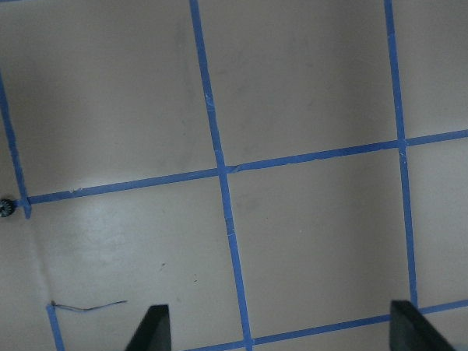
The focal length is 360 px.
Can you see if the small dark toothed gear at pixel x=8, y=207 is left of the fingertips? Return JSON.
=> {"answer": true}
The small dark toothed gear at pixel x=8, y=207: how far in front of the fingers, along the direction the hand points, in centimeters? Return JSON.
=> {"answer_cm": 28.5}
